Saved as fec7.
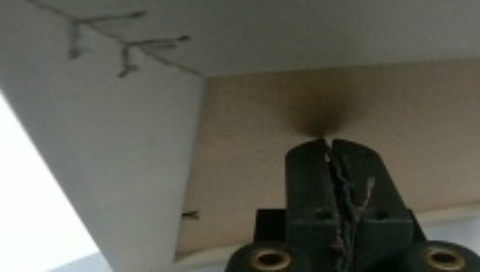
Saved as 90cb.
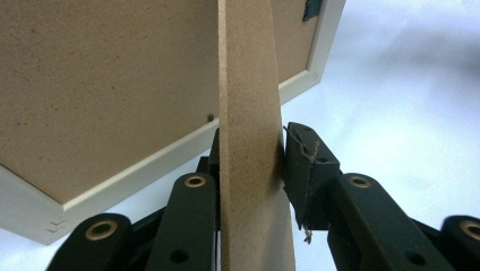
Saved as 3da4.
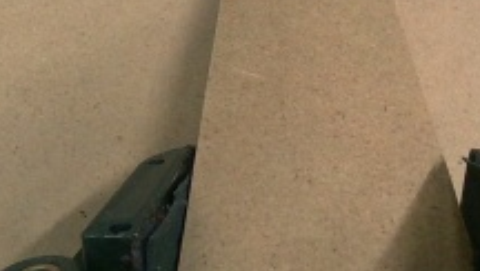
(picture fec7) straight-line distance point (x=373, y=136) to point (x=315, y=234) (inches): 2
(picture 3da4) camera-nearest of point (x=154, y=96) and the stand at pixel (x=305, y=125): stand at pixel (x=305, y=125)
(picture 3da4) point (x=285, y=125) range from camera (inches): 4
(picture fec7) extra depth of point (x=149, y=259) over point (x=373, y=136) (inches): 3
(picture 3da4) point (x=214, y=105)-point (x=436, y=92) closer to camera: point (x=214, y=105)
